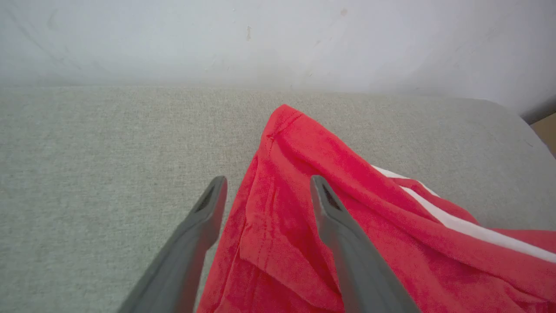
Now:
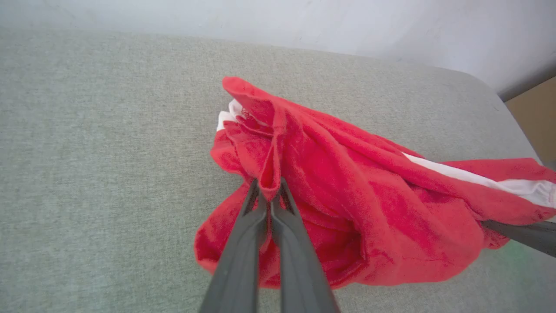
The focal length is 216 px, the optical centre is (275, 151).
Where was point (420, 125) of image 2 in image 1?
[448, 179]
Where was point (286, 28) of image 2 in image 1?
[295, 69]
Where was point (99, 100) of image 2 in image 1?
[86, 180]
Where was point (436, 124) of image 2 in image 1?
[466, 176]
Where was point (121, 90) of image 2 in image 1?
[111, 165]
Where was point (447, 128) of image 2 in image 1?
[478, 178]
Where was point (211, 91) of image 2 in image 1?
[210, 159]
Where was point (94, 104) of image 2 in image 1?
[79, 187]
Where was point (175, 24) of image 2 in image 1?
[180, 71]
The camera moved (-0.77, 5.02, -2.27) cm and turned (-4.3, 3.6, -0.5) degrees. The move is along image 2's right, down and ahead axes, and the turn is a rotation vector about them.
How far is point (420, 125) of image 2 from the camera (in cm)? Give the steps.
Match in image 1: (448, 179)
Lens distortion: small
With the camera's turn undone = (448, 179) rotated by (4.3, -3.6, 0.5) degrees = (426, 163)
Disparity in y = 163 - 125 = 38 px
Pixels from centre = 163 - 151 = 12 px
Depth = (focal length × move down - pixels from centre × move ahead) / disparity = (216 × 5.02 - 12 × (-2.27)) / 38 = (1084.32 - (-27.24)) / 38 = 1111.56 / 38 = 29.3 cm
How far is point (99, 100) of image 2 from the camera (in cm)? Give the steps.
Match in image 1: (86, 180)
Lens distortion: small
With the camera's turn undone = (86, 180) rotated by (4.3, -3.6, 0.5) degrees = (62, 163)
Disparity in y = 163 - 100 = 63 px
Pixels from centre = 163 - 151 = 12 px
Depth = (focal length × move down - pixels from centre × move ahead) / disparity = (216 × 5.02 - 12 × (-2.27)) / 63 = (1084.32 - (-27.24)) / 63 = 1111.56 / 63 = 17.6 cm
